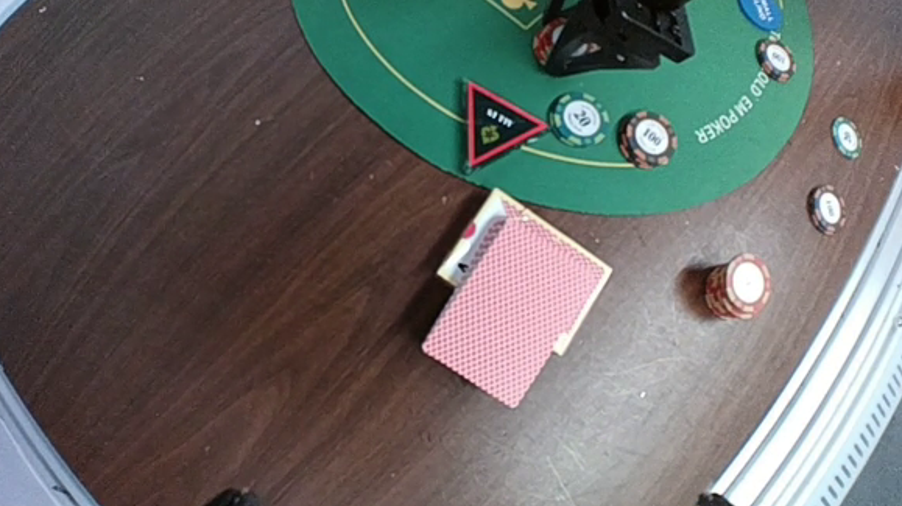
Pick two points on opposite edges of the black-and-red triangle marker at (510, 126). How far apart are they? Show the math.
Physical size ≈ 5.3 cm
Edge pixels: (468, 126), (547, 126)
Apparent size = 547 - 468 = 79 px
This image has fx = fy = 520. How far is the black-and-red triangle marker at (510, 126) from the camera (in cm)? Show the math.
Distance from the camera = focal length * physical size / apparent size = 520 * 5.3 / 79 = 34.9 cm
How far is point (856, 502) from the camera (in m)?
0.336
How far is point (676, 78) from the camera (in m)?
0.372
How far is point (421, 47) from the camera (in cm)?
35.1
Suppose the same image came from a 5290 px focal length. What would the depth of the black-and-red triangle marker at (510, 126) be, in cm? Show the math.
Distance from the camera = focal length * physical size / apparent size = 5290 * 5.3 / 79 = 354.9 cm
